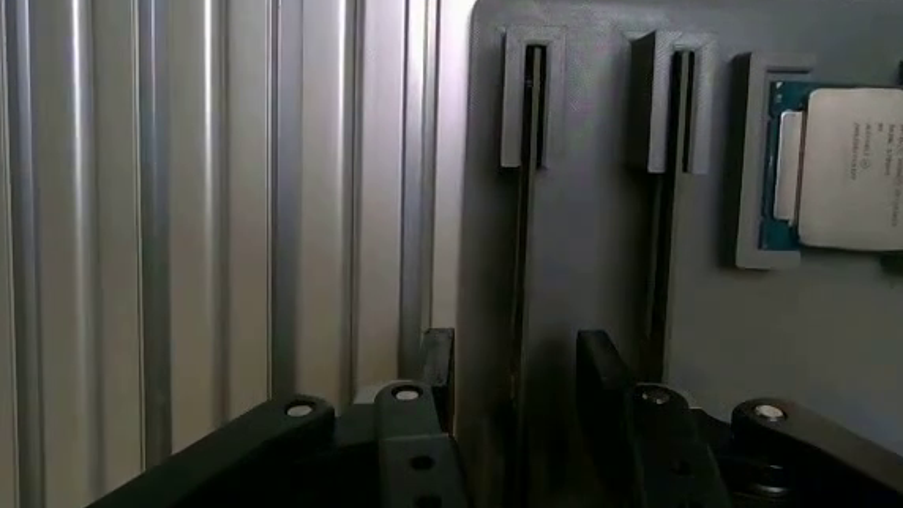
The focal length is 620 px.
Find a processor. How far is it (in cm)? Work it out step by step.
Location: (862, 169)
Edges: (862, 251), (869, 88)
Size in pixels = sqrt((869 - 862)^2 + (251 - 88)^2) = 163 px
Actual size: about 4.3 cm
Distance = focal length * actual size / size in pixels = 620 * 4.3 / 163 = 16.4 cm
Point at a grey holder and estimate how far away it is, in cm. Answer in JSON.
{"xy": [586, 242], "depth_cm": 17.6}
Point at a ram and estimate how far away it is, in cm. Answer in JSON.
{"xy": [520, 256], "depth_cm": 17.5}
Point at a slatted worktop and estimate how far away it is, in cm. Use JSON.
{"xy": [201, 179], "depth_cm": 18.6}
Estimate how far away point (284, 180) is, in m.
0.187
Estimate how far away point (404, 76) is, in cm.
18.3
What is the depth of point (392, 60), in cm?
18.3
